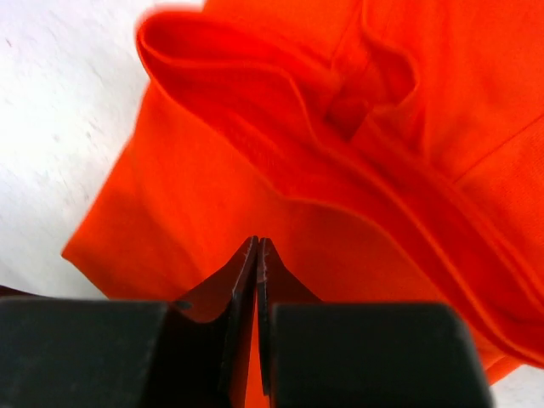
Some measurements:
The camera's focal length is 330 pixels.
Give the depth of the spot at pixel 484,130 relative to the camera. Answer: Approximately 15 centimetres.
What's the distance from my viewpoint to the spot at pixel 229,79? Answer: Approximately 18 centimetres.
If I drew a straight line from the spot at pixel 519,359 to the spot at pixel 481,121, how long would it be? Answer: Approximately 11 centimetres.
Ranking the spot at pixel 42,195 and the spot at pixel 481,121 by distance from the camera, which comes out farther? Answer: The spot at pixel 42,195.
